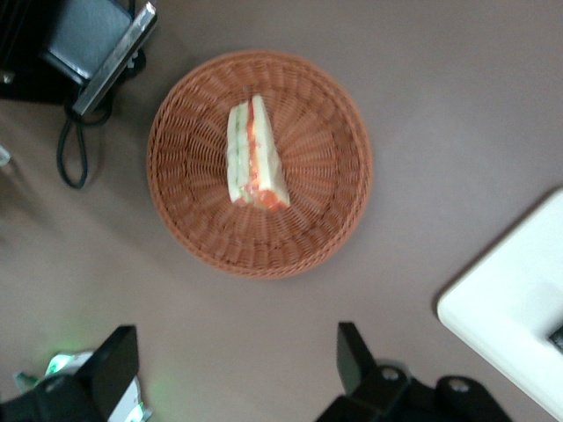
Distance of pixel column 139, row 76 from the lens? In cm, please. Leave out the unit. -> 47.9
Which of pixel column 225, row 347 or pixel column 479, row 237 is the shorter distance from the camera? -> pixel column 479, row 237
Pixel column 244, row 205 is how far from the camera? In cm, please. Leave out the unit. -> 49.6
